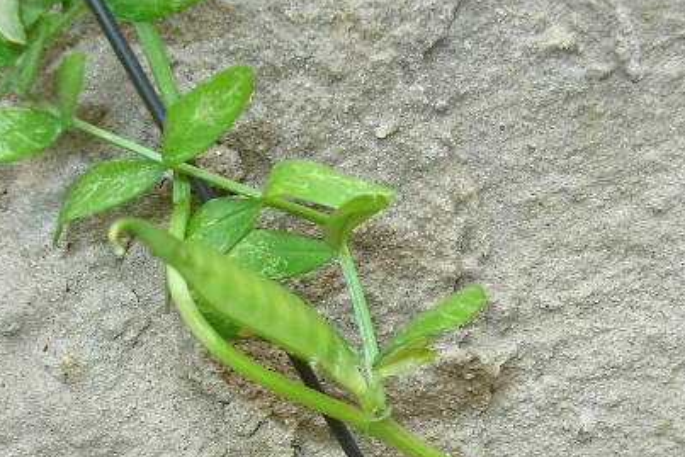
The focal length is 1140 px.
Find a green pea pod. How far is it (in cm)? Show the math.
Location: (255, 301)
Edge pixels: (119, 220), (367, 386)
Apparent size = √((367 − 119)² + (386 − 220)²) = 298 px
True size ≈ 4.2 cm
Depth = focal length × true size / apparent size = 1140 × 4.2 / 298 = 16.1 cm
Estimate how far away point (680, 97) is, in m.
0.199
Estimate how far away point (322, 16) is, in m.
0.199
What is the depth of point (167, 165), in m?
0.187
